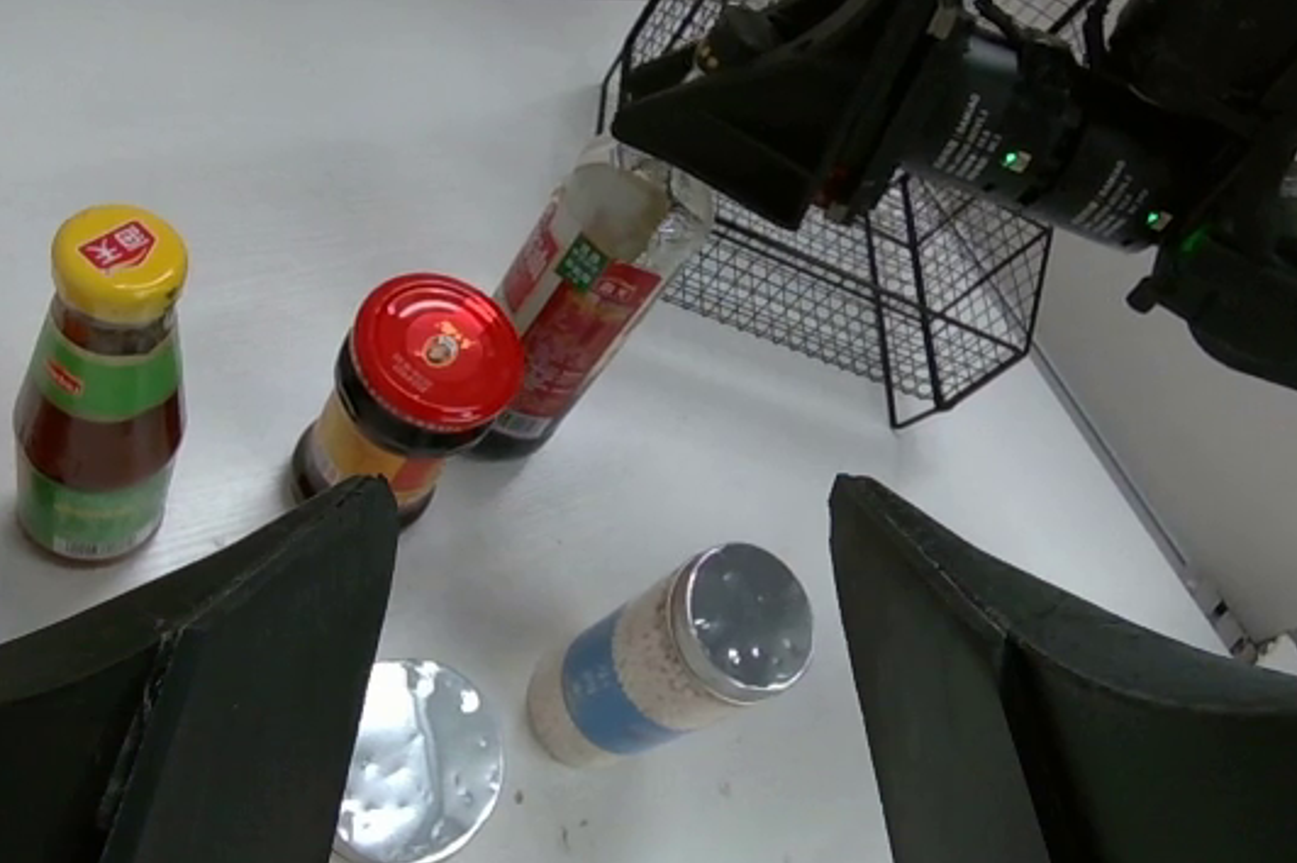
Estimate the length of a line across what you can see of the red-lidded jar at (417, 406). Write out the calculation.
Physical size ≈ 5.9 cm
Edges: (335, 368), (481, 436)
Size in the image = sqrt((481 - 335)^2 + (436 - 368)^2) = 161 px
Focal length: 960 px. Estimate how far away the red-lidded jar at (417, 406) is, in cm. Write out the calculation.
Distance from the camera = focal length * physical size / size in the image = 960 * 5.9 / 161 = 35.2 cm
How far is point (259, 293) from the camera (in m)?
0.483
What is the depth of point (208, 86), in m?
0.531
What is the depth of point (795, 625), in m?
0.354
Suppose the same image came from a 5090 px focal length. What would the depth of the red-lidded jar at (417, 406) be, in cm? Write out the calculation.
Distance from the camera = focal length * physical size / size in the image = 5090 * 5.9 / 161 = 186.5 cm
